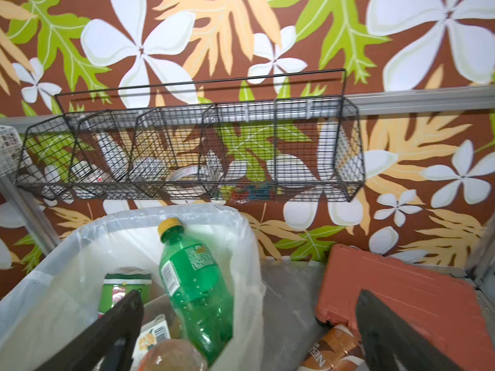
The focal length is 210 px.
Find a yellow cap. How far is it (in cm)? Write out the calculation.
Position in the image: (171, 222)
Edges: (158, 230), (178, 219)
Size in the image = sqrt((178 - 158)^2 + (230 - 219)^2) = 23 px
Actual size ≈ 2.9 cm
Depth = focal length * actual size / size in the image = 210 * 2.9 / 23 = 26.5 cm
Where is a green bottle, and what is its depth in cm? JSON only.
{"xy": [189, 270], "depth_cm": 22.5}
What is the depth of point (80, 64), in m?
0.417
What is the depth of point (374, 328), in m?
0.080
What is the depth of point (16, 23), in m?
0.397
